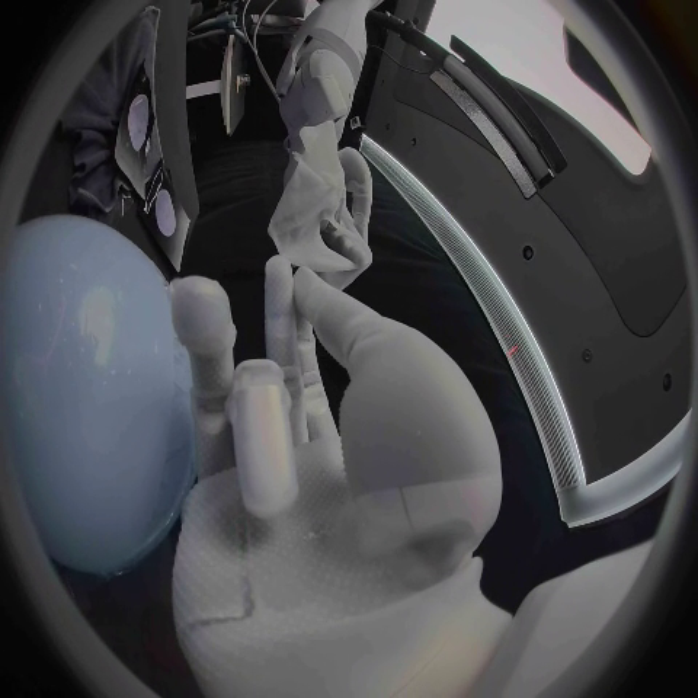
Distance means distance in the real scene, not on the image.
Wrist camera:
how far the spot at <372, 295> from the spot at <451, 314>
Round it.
54 cm
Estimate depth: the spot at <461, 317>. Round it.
111 cm
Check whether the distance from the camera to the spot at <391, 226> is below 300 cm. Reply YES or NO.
YES
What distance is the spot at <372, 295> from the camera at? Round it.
96 cm
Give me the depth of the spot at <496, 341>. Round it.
113 cm
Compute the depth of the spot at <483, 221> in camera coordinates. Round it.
108 cm
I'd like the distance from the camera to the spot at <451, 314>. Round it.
109 cm
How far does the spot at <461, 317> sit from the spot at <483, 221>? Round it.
62 cm
